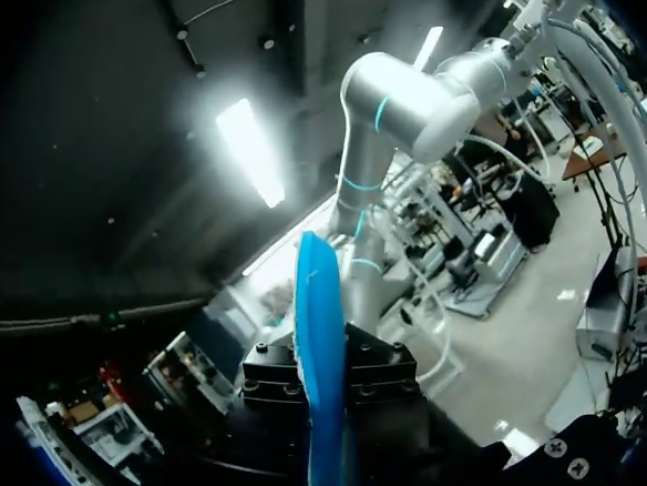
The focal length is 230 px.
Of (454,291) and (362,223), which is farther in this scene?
(454,291)

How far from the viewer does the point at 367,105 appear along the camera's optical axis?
27.8 centimetres

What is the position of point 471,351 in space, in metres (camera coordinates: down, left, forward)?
(0.743, -1.002, 1.241)

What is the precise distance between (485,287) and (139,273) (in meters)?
5.094

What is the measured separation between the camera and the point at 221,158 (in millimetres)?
2836

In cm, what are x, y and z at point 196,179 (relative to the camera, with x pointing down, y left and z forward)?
(-84.4, 169.6, 271.2)

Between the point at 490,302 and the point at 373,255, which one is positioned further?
the point at 490,302

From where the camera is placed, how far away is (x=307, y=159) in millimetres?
4485

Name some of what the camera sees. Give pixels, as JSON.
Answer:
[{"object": "thin blue insole", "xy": [320, 356]}]

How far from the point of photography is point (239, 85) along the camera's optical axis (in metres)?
2.129

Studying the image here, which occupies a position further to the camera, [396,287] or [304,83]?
[304,83]

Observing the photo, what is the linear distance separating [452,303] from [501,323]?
2.161ft

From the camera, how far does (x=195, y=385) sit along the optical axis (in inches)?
137.64

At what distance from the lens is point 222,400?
3.481 meters

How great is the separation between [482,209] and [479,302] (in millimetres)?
2134

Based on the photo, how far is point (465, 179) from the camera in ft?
6.468

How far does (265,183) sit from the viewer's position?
289.1 centimetres

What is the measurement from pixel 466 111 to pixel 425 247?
3527mm
